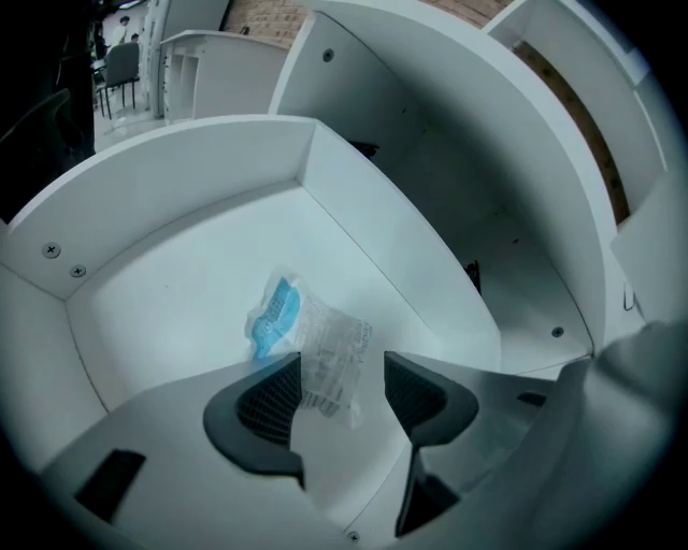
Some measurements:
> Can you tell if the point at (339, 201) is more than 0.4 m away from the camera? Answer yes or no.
No
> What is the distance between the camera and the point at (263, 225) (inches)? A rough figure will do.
The camera is 6 in from the point at (263, 225).
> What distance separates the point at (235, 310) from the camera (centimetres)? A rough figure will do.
It's about 12 cm away.
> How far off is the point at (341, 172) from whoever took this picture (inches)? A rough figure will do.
Estimated at 7 in.
